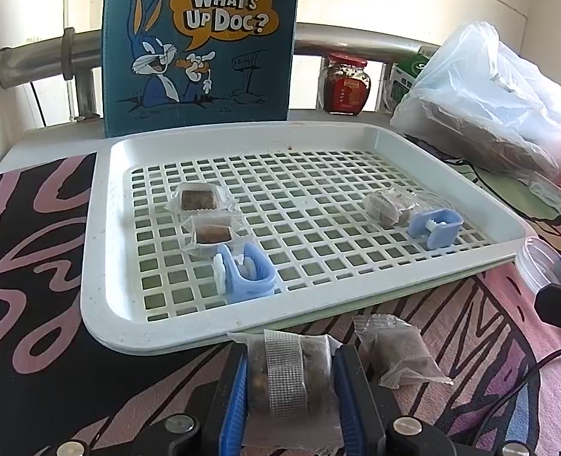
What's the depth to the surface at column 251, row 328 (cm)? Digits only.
14.9
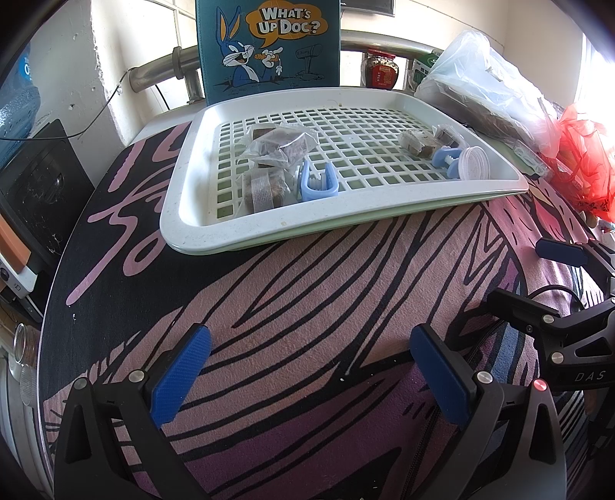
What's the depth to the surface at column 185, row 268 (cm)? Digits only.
13.7
